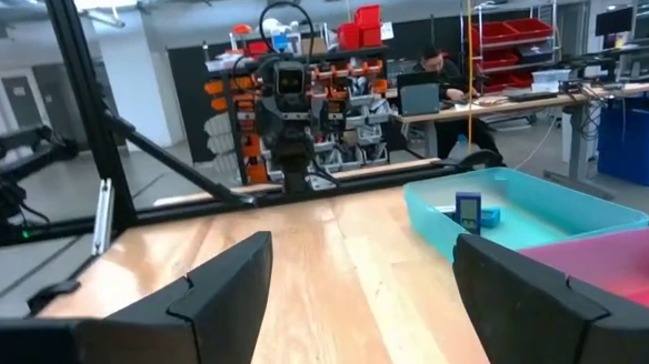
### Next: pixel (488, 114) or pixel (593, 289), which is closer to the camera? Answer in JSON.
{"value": "pixel (593, 289)"}

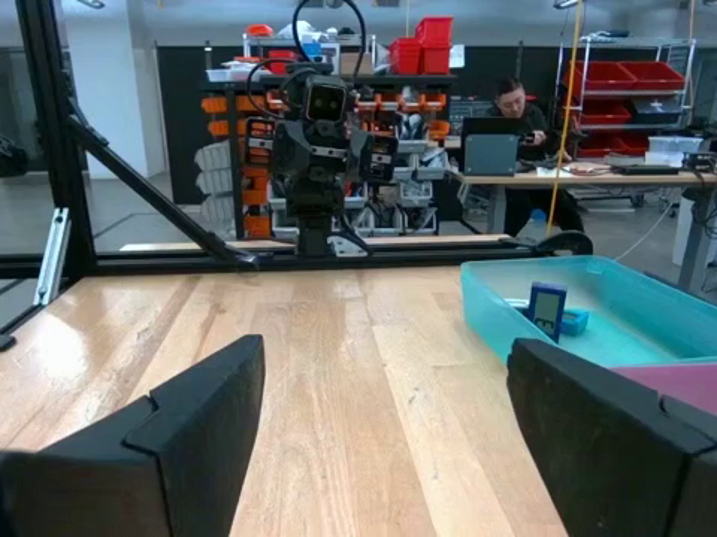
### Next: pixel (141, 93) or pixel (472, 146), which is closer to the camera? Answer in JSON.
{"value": "pixel (472, 146)"}

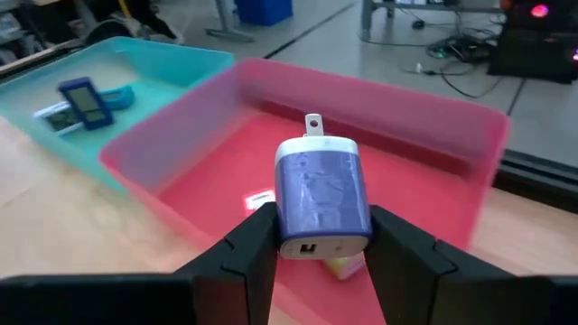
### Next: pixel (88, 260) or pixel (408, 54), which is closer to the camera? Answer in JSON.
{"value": "pixel (88, 260)"}

